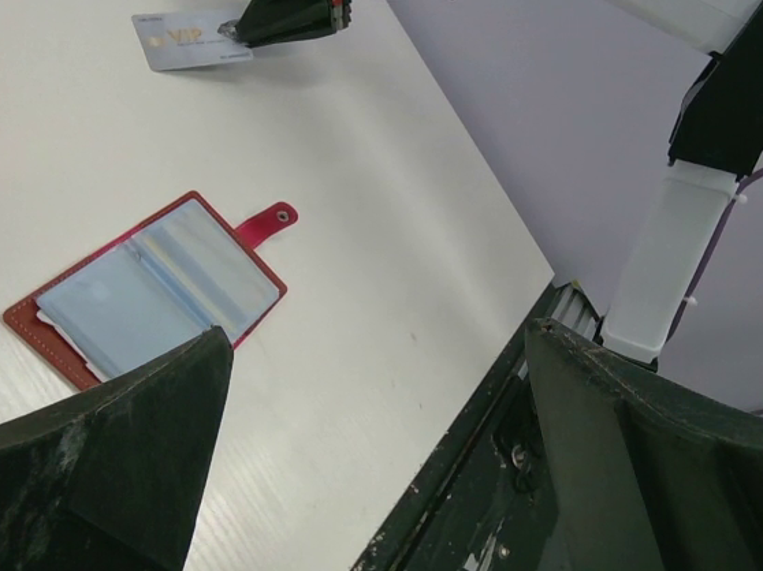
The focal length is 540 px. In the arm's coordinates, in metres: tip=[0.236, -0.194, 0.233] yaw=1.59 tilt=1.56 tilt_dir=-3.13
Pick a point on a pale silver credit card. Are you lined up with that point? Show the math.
Pale silver credit card: pixel (183, 38)
Where the gripper would land if lowered vertically: (95, 492)
Offset right in the image ≈ -0.057 m (as if seen from straight overhead; perspective puts the point's pixel right of the landing spot)
Offset up in the image ≈ 0.363 m
Image right, in the arm's axes = (cos(yaw), sin(yaw)) = (cos(1.59), sin(1.59)) = (-0.019, 1.000)
Image up, in the arm's axes = (-sin(yaw), cos(yaw)) = (-1.000, -0.019)
Move = offset right · image right + offset up · image up = -0.057 · (-0.019, 1.000) + 0.363 · (-1.000, -0.019) = (-0.362, -0.064) m
Target = tip + move = (0.236, -0.194) + (-0.362, -0.064) = (-0.126, -0.258) m
Distance to move = √((-0.362)² + (-0.064)²) = 0.368 m
Lined up (within 0.02 m)? 0.368 ≥ 0.02, so no
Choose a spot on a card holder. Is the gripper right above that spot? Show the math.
Card holder: pixel (183, 273)
Where the gripper would land if lowered vertically: (95, 492)
Offset right in the image ≈ 0.006 m
Offset up in the image ≈ 0.138 m
Image right, in the arm's axes = (cos(yaw), sin(yaw)) = (cos(1.59), sin(1.59)) = (-0.019, 1.000)
Image up, in the arm's axes = (-sin(yaw), cos(yaw)) = (-1.000, -0.019)
Move = offset right · image right + offset up · image up = 0.006 · (-0.019, 1.000) + 0.138 · (-1.000, -0.019) = (-0.138, 0.003) m
Target = tip + move = (0.236, -0.194) + (-0.138, 0.003) = (0.098, -0.191) m
Distance to move = √((-0.138)² + 0.003²) = 0.138 m
Lined up (within 0.02 m)? 0.138 ≥ 0.02, so no
